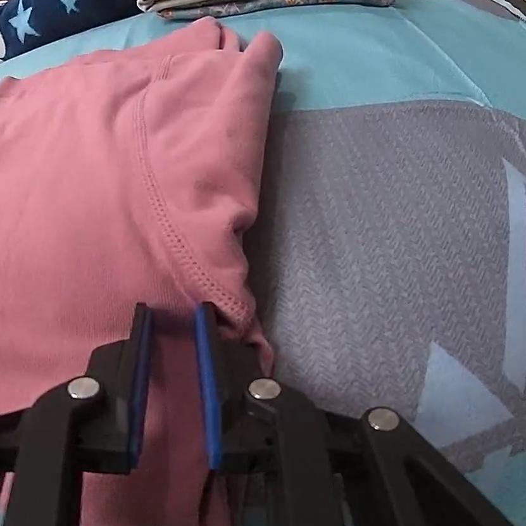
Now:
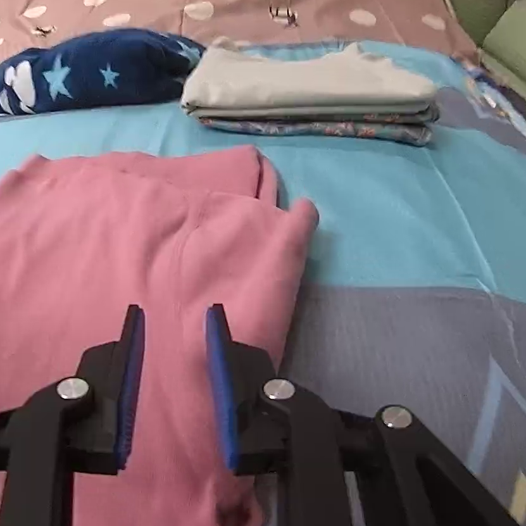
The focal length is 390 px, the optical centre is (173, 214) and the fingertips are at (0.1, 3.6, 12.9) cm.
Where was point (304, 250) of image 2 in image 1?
[272, 73]
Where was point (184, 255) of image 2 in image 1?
[146, 100]
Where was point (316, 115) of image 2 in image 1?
out of view
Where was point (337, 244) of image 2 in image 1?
[310, 78]
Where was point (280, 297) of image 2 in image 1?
[251, 110]
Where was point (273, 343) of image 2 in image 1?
[249, 153]
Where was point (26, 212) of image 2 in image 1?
out of view
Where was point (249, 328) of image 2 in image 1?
[219, 139]
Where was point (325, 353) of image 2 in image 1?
[313, 167]
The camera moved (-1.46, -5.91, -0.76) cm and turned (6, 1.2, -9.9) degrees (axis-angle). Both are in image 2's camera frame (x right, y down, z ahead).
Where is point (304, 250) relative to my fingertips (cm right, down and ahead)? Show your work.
Same point in image 1: (272, 73)
Lens distortion: too large to triangulate
Estimated depth ≈ 19.9 cm
Right of the camera ≈ 7.0 cm
Down from the camera ≈ 1.9 cm
Offset = (right, down, depth) - fingertips = (7.0, 1.9, 19.9) - (0.1, 3.6, 12.9) = (6.9, -1.7, 7.0) cm
Between the fingers? no
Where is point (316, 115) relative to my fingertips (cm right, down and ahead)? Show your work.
Same point in image 1: out of view, so can't triangulate
Estimated depth ≈ 30.7 cm
Right of the camera ≈ 12.2 cm
Down from the camera ≈ -8.4 cm
Offset = (right, down, depth) - fingertips = (12.2, -8.4, 30.7) - (0.1, 3.6, 12.9) = (12.1, -12.0, 17.8) cm
Between the fingers? no
